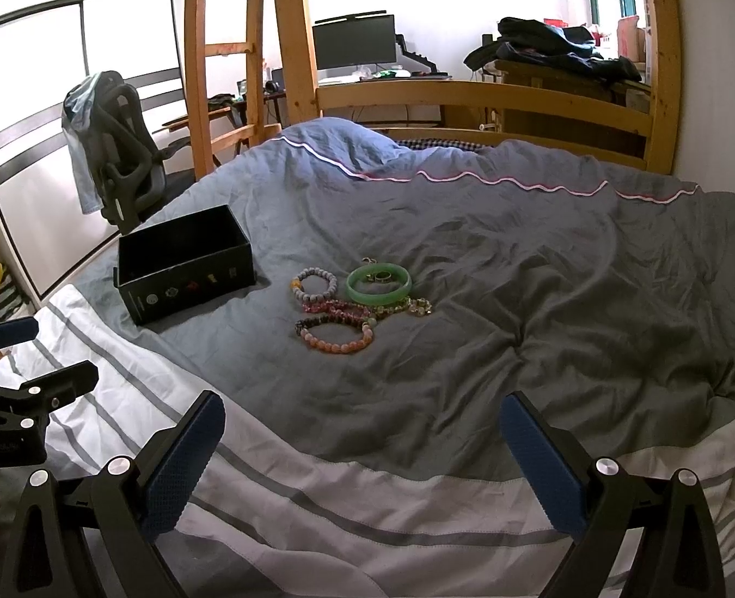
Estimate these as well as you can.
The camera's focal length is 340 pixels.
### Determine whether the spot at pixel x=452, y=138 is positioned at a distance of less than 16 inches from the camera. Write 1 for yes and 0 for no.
0

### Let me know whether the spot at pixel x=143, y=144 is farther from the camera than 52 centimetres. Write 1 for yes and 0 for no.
1

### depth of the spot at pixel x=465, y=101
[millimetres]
768 millimetres from the camera.

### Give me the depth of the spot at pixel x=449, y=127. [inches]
Looks like 63.2 inches.

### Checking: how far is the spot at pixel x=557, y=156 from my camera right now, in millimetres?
583 millimetres, roughly.

